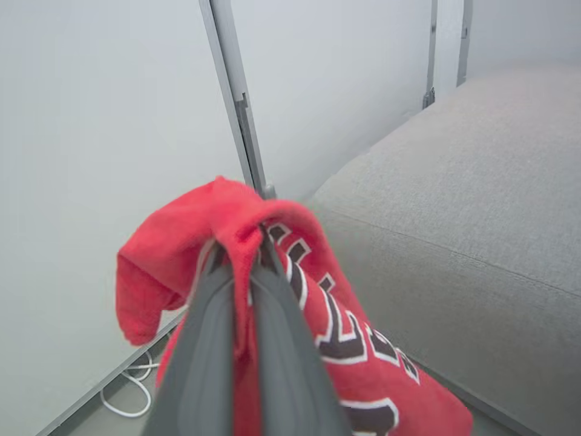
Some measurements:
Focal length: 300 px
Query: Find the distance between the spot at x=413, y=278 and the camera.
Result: 0.434 m.
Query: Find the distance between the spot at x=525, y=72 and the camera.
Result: 0.837 m.
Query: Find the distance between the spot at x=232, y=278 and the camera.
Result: 0.075 m.
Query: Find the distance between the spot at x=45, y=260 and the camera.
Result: 0.449 m.
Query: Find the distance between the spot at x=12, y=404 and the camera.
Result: 0.460 m.
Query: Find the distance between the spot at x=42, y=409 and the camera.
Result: 0.502 m.
